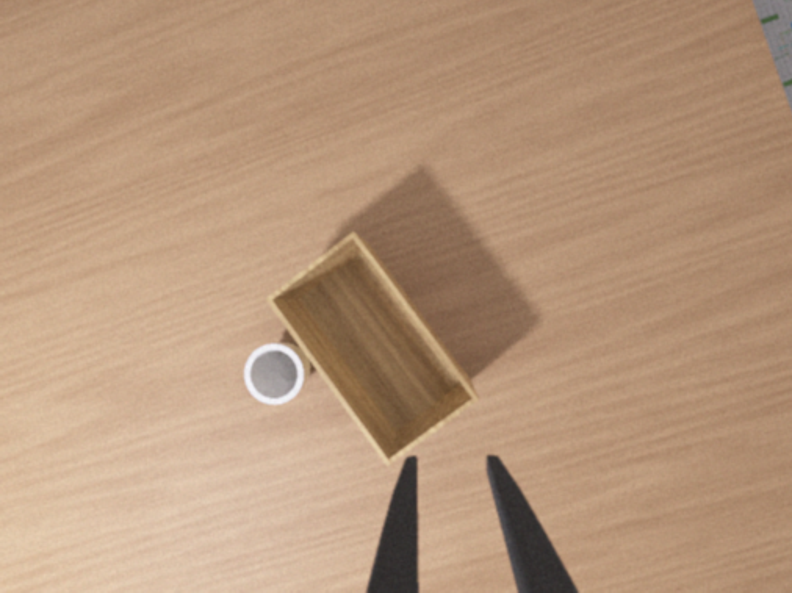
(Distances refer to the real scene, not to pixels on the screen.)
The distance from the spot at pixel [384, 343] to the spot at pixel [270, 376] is 4 inches.
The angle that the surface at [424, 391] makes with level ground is 0°.
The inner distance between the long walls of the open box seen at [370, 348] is 3 inches.
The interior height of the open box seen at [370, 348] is 3 inches.
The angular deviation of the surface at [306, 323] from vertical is 1°.
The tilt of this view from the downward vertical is 5°.
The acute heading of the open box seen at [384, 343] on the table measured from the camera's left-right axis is 53°.
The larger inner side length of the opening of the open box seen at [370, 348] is 5 inches.
